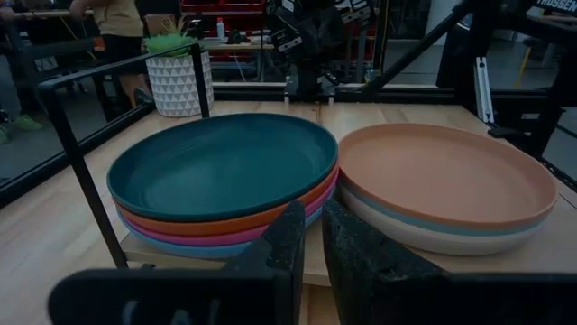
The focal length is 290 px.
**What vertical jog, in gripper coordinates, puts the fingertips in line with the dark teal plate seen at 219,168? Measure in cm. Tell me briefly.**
Go 5.5 cm down.

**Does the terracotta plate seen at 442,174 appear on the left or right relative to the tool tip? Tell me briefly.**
For the terracotta plate seen at 442,174, it's right.

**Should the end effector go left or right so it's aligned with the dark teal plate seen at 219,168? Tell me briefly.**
Left, that's it.

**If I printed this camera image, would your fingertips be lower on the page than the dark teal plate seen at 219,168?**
Yes.

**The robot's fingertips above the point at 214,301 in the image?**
Yes.

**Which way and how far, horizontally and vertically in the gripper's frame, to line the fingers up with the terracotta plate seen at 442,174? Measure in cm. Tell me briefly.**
You'd move 15.2 cm right and 6.1 cm down.

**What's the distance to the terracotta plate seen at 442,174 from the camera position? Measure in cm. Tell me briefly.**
31.3 cm, roughly.

